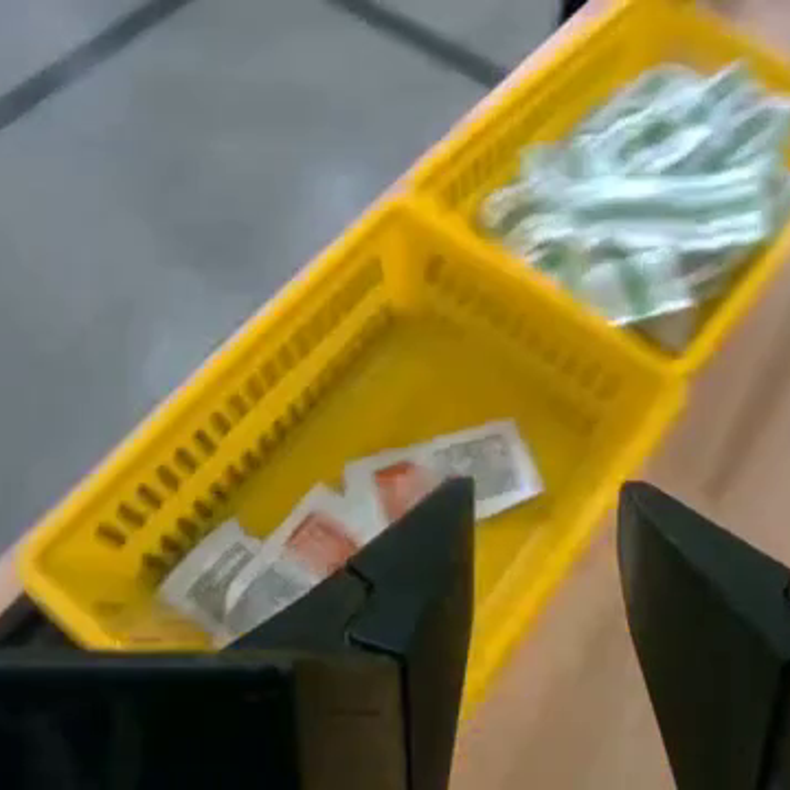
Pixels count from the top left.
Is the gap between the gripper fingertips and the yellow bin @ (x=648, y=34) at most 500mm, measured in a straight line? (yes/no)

Yes.

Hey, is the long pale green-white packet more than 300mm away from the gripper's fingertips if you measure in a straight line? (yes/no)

No.

